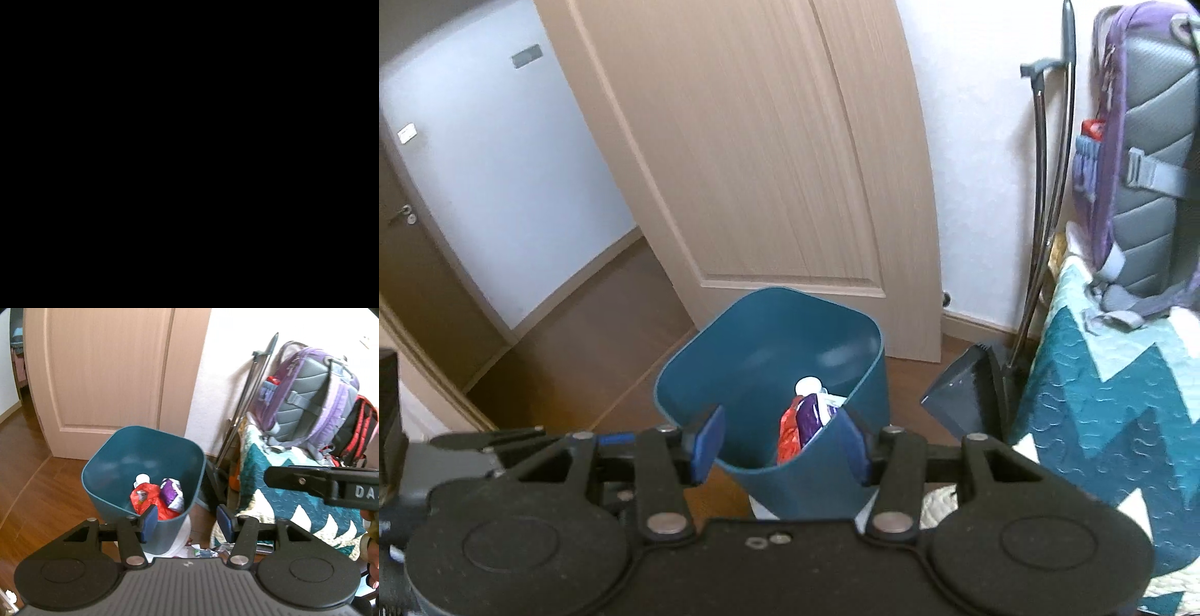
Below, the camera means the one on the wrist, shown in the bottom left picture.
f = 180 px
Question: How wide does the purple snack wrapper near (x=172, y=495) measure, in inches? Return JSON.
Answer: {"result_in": 2.0}

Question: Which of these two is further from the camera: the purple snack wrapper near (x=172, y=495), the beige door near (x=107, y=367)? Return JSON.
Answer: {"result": "beige door"}

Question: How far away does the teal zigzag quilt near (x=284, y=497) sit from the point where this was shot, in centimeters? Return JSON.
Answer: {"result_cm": 45.6}

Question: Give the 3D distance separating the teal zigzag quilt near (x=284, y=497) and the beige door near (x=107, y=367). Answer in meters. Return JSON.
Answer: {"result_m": 0.771}

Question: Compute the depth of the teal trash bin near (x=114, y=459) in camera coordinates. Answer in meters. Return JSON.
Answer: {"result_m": 0.430}

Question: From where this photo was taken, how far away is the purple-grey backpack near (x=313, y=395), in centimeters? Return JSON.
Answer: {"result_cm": 45.0}

